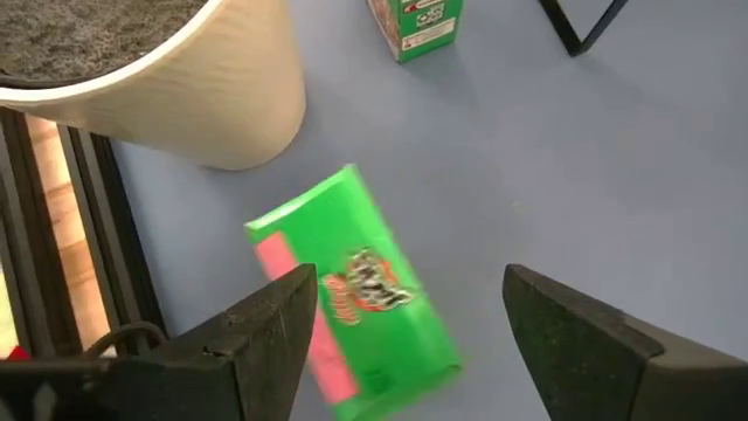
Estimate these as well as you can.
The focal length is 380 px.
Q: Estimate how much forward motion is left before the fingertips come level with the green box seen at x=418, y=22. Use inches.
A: 6.3 inches
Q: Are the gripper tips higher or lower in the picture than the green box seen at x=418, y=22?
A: lower
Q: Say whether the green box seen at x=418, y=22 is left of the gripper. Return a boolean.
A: false
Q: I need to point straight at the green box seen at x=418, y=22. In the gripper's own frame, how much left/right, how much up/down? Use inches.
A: right by 0.6 inches, up by 3.4 inches
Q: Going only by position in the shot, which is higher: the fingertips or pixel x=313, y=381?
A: the fingertips
